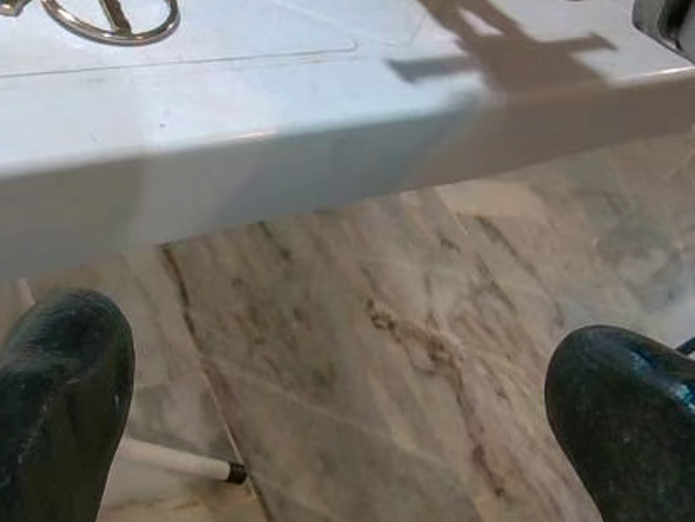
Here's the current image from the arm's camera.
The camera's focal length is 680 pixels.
### If you stretched a string from pixel (431,258) straight to pixel (423,372), how long would it be?
Going straight from pixel (431,258) to pixel (423,372) covers 24.6 centimeters.

### What's the z-distance of pixel (456,268) from the camera?
The distance from the camera to pixel (456,268) is 124.0 centimeters.

### what's the gap in depth from pixel (423,372) to pixel (431,258)
Seen from the camera, pixel (431,258) lies further off than pixel (423,372) by about 16.6 centimeters.

### So is pixel (109,2) further from the camera than 30 centimeters, would you say?
No

### In terms of depth, which comes first from the camera: pixel (478,434) or pixel (278,169)?
Between pixel (478,434) and pixel (278,169), the lens is nearest to pixel (278,169).

### In this picture, how far from the camera is pixel (206,388)?
The distance from the camera to pixel (206,388) is 91.4 centimeters.

### Estimate the true distance between pixel (278,169) and pixel (456,268).
A straight line from pixel (278,169) to pixel (456,268) would be 106.7 centimeters long.

### Find the distance between pixel (109,2) and pixel (206,388).
Pixel (206,388) lies at a distance from pixel (109,2) of about 76.4 centimeters.

